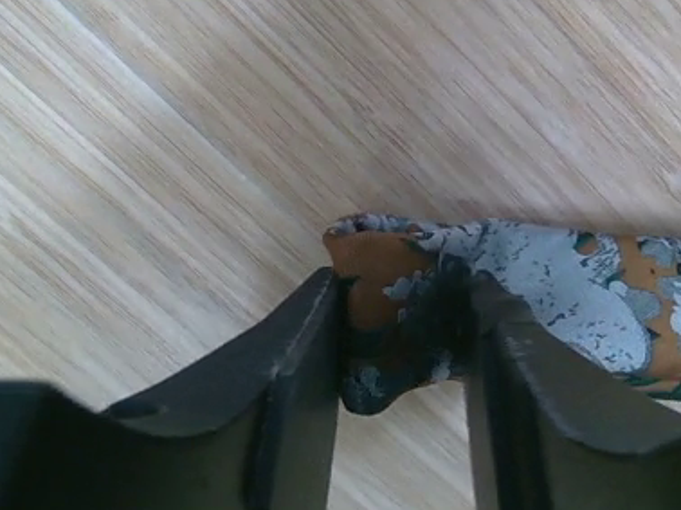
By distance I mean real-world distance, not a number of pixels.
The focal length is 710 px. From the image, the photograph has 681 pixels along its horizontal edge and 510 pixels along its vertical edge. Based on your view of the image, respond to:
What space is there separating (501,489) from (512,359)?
18 millimetres

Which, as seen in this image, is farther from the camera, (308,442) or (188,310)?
(188,310)

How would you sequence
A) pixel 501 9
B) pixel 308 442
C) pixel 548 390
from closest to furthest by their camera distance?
pixel 548 390 < pixel 308 442 < pixel 501 9

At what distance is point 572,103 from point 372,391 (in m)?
0.075

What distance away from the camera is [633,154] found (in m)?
0.151

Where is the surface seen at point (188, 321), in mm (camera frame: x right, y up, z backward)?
(-33, -14, -160)

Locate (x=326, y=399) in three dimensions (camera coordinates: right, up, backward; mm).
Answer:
(-2, -25, -129)

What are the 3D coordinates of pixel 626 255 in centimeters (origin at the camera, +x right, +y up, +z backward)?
(6.0, 0.0, -14.3)

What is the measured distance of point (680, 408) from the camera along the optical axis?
0.161 meters

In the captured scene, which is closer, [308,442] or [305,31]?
[308,442]

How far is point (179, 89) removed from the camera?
0.148 metres

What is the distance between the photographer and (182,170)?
0.152 metres

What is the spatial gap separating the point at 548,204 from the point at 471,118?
26 mm

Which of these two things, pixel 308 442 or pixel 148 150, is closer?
pixel 308 442

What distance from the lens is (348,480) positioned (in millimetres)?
168

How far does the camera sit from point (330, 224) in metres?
0.154

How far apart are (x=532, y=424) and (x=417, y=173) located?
0.084 m

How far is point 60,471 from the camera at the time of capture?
4.2 cm

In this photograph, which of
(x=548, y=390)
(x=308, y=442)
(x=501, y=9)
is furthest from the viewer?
(x=501, y=9)

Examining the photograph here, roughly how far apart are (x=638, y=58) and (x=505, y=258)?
0.054 m

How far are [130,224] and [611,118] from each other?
107 millimetres

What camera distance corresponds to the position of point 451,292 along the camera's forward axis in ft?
0.455

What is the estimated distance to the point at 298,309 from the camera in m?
0.120
